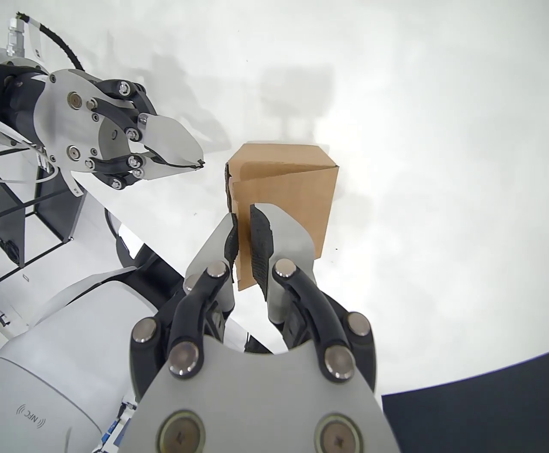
Input: Camera-to-pixel x=253, y=32 range? Roughly is fine. Tell me briefly.
Output: Pixel x=253, y=32 lies at roughly 18 cm from the camera.
Input: Camera-to-pixel x=173, y=132 range? Roughly is fine. Tell me briefly.
Output: Pixel x=173, y=132 lies at roughly 15 cm from the camera.
Input: Camera-to-pixel x=442, y=415 range? Roughly is fine. Tell me briefly.
Output: Pixel x=442, y=415 lies at roughly 32 cm from the camera.
Input: Camera-to-pixel x=486, y=198 range? Roughly is fine. Tell me briefly.
Output: Pixel x=486, y=198 lies at roughly 19 cm from the camera.
Input: Camera-to-pixel x=252, y=127 range? Roughly is fine. Tell me briefly.
Output: Pixel x=252, y=127 lies at roughly 22 cm from the camera.
Input: Camera-to-pixel x=176, y=240 range? Roughly is fine. Tell me briefly.
Output: Pixel x=176, y=240 lies at roughly 34 cm from the camera.
Input: How far is pixel x=257, y=202 from me, looking through this camera? Roughly is fine. Tell me briefly.
Output: The camera's distance to pixel x=257, y=202 comes out to 13 cm.
